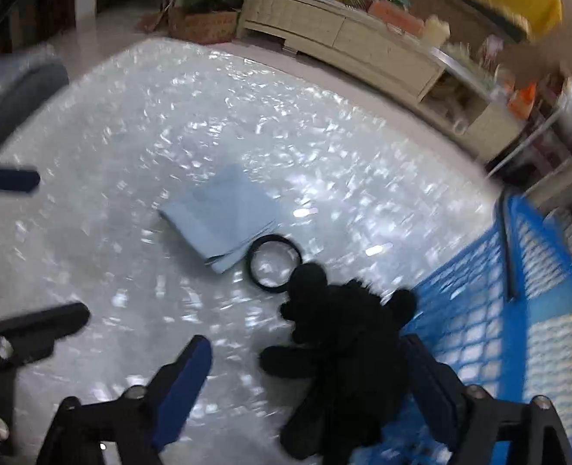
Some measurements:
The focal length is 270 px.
| black plush toy in view | yes |
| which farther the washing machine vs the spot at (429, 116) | not found |
| the spot at (506, 106) or the spot at (253, 442) nearer camera | spot at (253, 442) |
| distance from camera to the spot at (161, 185) (cm) | 20.7 |
